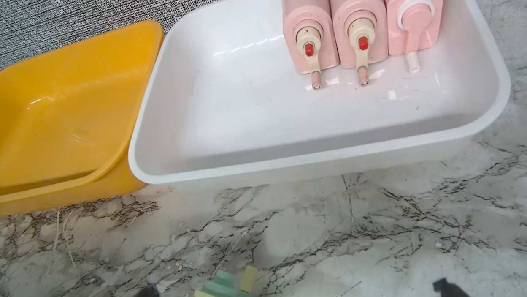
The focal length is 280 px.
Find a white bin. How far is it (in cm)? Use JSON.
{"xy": [235, 124], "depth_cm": 36.8}
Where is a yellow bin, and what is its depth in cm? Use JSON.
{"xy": [33, 151], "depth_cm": 46.8}
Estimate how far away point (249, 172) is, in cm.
24.8
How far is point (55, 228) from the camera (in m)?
0.377
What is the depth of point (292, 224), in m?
0.286
